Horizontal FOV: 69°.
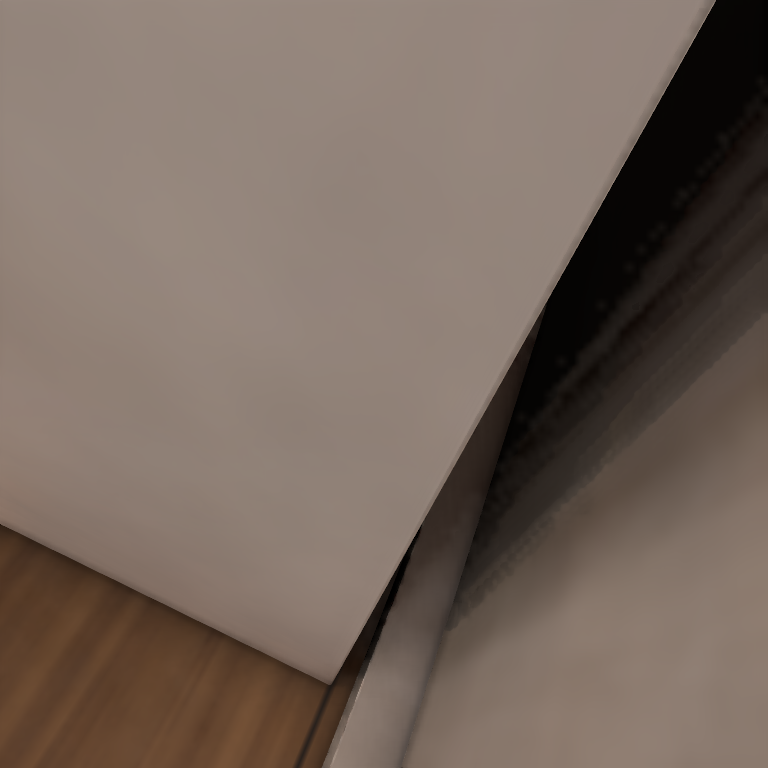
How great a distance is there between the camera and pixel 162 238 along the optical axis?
0.142 meters

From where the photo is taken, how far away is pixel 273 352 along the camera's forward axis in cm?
16.0

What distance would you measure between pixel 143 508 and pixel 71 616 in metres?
0.300

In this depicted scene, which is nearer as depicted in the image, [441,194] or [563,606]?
[441,194]

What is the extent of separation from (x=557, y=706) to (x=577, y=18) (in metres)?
0.212

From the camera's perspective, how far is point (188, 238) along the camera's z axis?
138 mm

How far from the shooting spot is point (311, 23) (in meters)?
0.089

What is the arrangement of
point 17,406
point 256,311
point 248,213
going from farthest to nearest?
point 17,406 > point 256,311 > point 248,213

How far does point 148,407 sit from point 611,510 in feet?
0.625

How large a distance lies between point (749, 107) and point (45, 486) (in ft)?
1.534

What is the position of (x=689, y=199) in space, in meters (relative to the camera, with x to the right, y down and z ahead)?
(0.166, -0.100, 0.305)

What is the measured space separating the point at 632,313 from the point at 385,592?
1.329ft

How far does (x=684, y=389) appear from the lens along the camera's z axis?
20.9 cm

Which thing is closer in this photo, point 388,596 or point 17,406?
point 17,406

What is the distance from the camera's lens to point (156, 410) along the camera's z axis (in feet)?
0.723

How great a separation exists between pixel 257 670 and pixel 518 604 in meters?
0.340

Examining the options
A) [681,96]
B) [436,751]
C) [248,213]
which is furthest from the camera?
[681,96]

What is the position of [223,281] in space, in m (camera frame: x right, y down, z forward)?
(-0.041, -0.026, 0.145)

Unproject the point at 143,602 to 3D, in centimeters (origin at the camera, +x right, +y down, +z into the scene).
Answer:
(-23.7, 21.6, 55.5)

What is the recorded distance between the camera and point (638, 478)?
0.216 m

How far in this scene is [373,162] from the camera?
10.3cm

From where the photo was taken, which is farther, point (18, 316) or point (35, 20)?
point (18, 316)

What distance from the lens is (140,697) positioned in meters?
0.509
